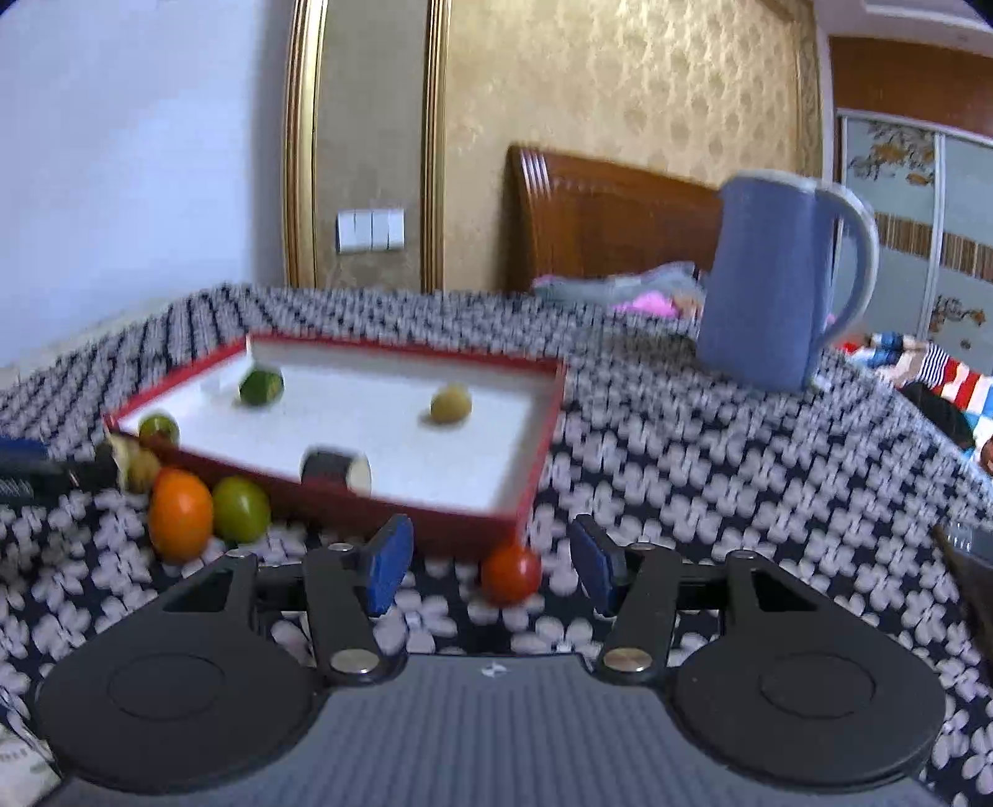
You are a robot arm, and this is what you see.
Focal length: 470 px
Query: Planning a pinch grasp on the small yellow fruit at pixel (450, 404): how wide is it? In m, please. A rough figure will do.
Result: 0.03 m
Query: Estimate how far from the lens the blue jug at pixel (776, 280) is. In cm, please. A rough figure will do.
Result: 39 cm
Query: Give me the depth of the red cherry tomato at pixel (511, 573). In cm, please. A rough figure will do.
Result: 19 cm
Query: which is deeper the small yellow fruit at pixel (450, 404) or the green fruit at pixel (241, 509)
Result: The small yellow fruit
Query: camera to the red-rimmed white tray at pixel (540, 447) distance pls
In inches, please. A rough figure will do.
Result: 10 in
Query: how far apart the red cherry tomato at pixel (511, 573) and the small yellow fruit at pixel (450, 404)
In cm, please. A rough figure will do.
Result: 16 cm
